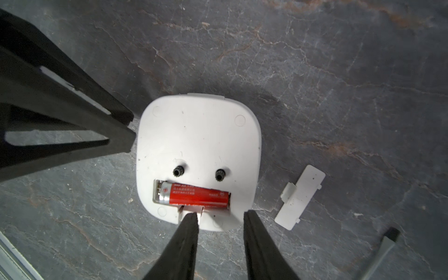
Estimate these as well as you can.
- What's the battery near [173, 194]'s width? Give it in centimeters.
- 1.3 cm
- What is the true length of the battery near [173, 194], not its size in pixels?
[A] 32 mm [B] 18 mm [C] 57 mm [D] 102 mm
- [C] 57 mm
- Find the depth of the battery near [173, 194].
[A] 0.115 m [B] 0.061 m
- [A] 0.115 m
